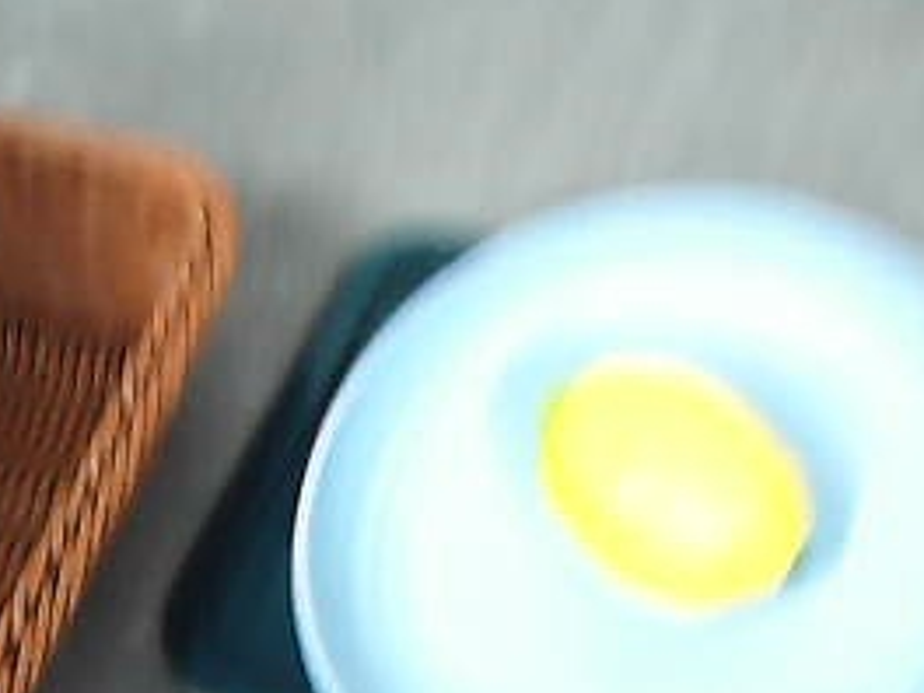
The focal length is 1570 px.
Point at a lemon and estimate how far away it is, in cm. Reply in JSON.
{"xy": [666, 474], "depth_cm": 37.9}
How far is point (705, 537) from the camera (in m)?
0.379
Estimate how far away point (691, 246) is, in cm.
44.8
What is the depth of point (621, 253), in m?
0.452
